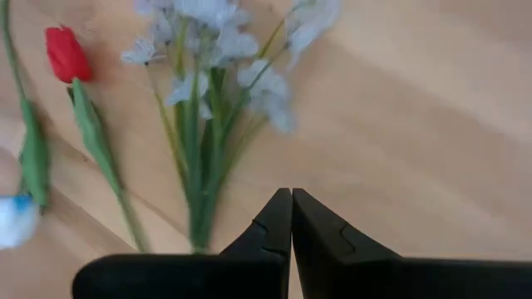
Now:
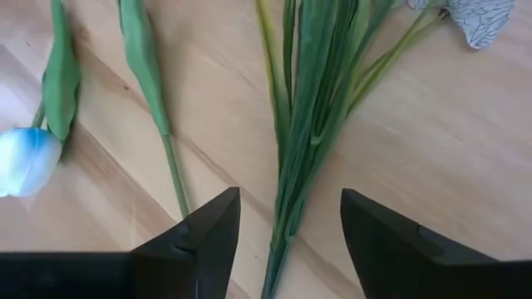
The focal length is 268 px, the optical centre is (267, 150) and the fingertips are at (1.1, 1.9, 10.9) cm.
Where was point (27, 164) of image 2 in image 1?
[16, 225]
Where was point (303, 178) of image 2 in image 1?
[203, 213]
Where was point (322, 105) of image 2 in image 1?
[206, 172]
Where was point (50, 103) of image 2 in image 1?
[29, 176]
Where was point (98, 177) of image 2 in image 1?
[69, 221]
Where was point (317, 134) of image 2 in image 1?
[205, 189]
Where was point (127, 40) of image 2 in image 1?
[83, 133]
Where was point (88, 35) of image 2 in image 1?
[51, 121]
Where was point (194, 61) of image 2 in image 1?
[132, 141]
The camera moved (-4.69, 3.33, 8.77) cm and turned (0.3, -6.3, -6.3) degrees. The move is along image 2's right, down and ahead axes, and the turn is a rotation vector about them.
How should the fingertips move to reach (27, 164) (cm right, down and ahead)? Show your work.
Same point in image 1: (16, 225)
Lens distortion: small
With the camera's turn undone = (16, 225) rotated by (-0.3, 6.3, 6.3) degrees = (60, 196)
Shift in x = 60 − 27 = 33 px
Pixels from centre = 60 − 267 = -207 px
Depth = (focal length × move right − pixels from centre × move ahead) / shift = (268 × (-4.69) − (-207) × 8.77) / 33 = (-1256.92 − (-1815.39)) / 33 = 558.47 / 33 = 16.9 cm
Right of the camera ≈ -15.4 cm
Down from the camera ≈ 0.9 cm
Offset = (right, down, depth) − fingertips = (-15.4, 0.9, 16.9) − (1.1, 1.9, 10.9) = (-16.5, -1.0, 6.0) cm
Would the fingertips close on that exact spot? no
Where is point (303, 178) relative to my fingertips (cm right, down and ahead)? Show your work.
Same point in image 1: (203, 213)
Lens distortion: small
With the camera's turn undone = (203, 213) rotated by (-0.3, 6.3, 6.3) degrees = (227, 207)
Shift in x = 227 − 303 = -76 px
Pixels from centre = 227 − 267 = -40 px
Depth = (focal length × move right − pixels from centre × move ahead) / shift = (268 × (-4.69) − (-40) × 8.77) / (-76) = (-1256.92 − (-350.8)) / (-76) = -906.12 / (-76) = 11.9 cm
Right of the camera = (x − centre x) × depth / focal length = (303 − 267) × 11.9 / 268 = 1.6 cm
Down from the camera = (y − centre y) × depth / focal length = (178 − 150) × 11.9 / 268 = 1.2 cm
Offset = (right, down, depth) − fingertips = (1.6, 1.2, 11.9) − (1.1, 1.9, 10.9) = (0.5, -0.7, 1.0) cm
Would the fingertips close on that exact spot? maybe
